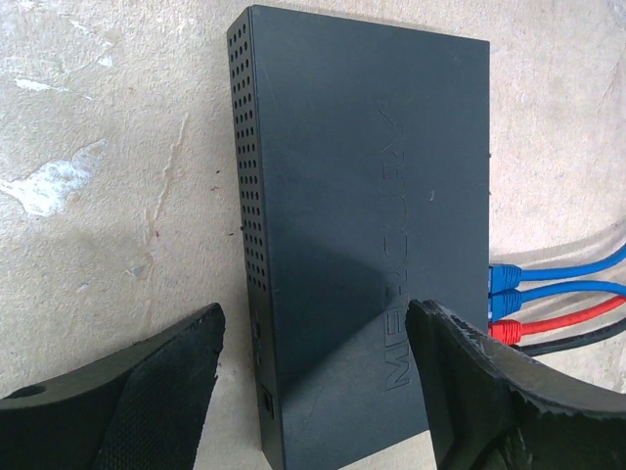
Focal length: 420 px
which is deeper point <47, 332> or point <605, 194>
point <605, 194>

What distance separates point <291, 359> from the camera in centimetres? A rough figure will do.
14 cm

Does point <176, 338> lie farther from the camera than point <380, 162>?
no

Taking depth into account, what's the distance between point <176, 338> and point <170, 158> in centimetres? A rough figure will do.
6 cm

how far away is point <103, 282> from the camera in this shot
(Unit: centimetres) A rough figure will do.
14 cm

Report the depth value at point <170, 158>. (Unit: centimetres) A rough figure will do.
14 cm

